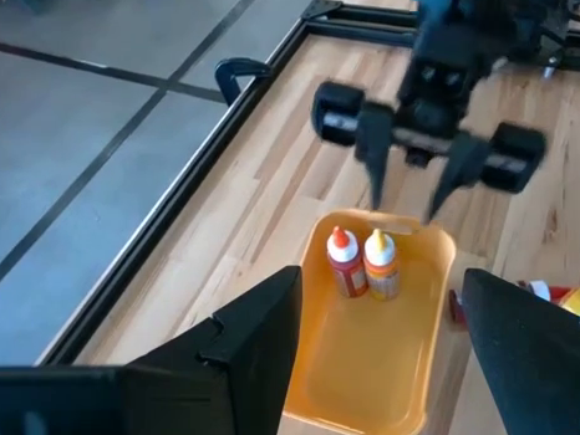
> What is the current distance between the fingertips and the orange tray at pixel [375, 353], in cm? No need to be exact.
33
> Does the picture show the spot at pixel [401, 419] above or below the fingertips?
below
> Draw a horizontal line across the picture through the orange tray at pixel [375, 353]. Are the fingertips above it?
yes
